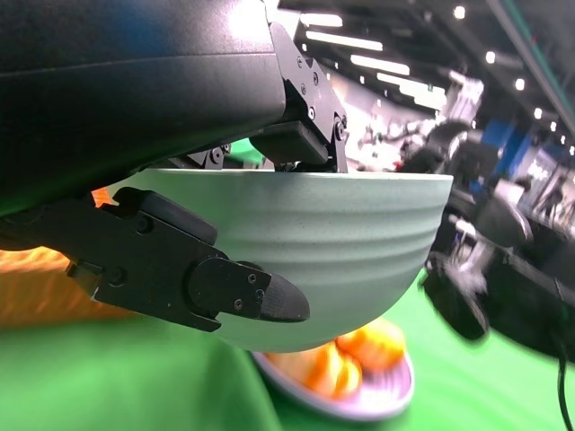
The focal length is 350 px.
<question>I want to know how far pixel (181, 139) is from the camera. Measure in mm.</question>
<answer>86 mm</answer>
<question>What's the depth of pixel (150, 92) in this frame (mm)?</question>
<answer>76 mm</answer>
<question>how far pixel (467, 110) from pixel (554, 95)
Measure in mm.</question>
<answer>3604 mm</answer>
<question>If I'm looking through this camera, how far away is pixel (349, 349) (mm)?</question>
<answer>358 mm</answer>
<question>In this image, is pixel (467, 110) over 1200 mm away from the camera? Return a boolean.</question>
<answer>true</answer>
